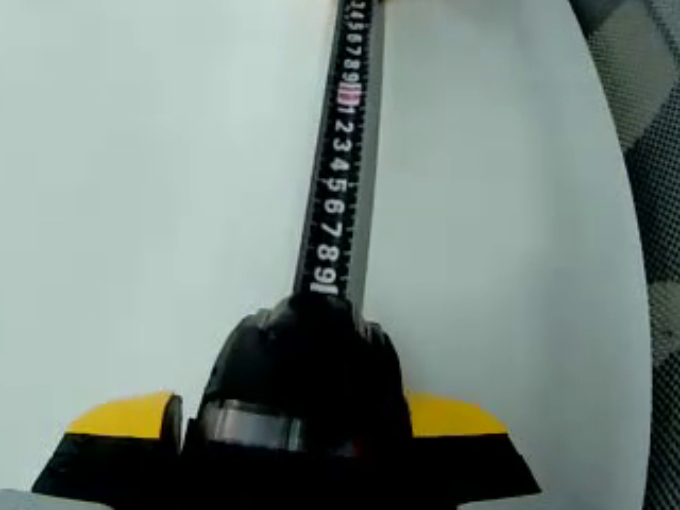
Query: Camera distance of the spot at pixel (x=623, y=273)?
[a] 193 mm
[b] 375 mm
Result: [a] 193 mm
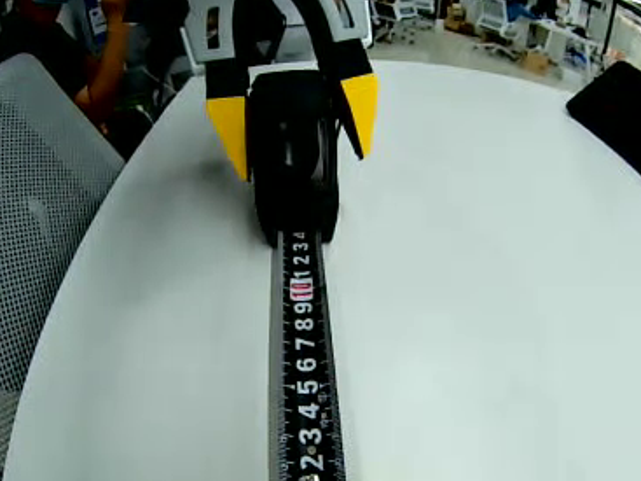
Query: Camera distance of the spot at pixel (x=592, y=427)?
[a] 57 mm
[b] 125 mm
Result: [b] 125 mm
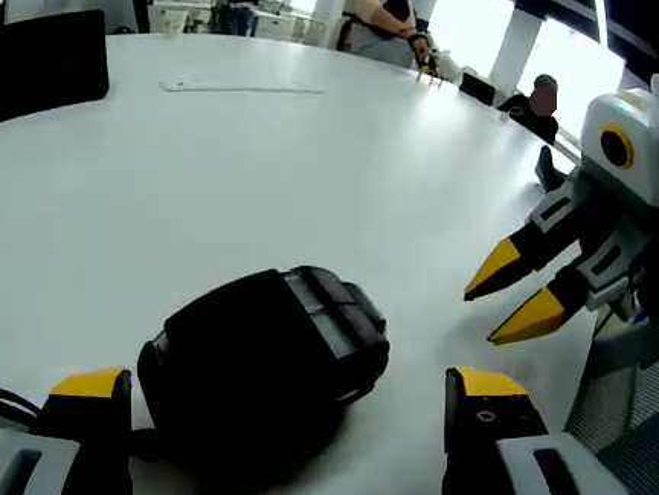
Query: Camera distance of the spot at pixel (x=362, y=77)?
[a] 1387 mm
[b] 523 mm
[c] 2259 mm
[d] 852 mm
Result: [d] 852 mm
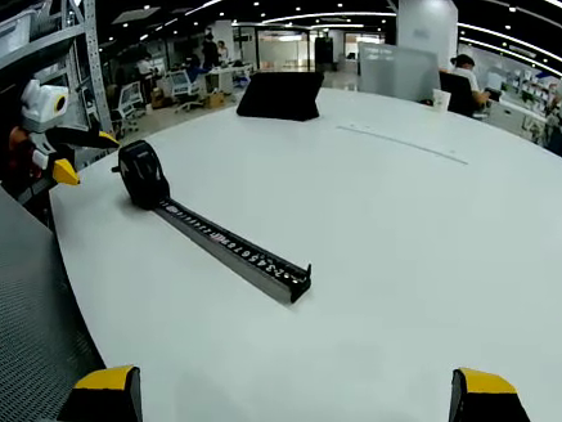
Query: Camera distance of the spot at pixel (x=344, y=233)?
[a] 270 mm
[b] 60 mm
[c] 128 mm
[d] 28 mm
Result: [a] 270 mm
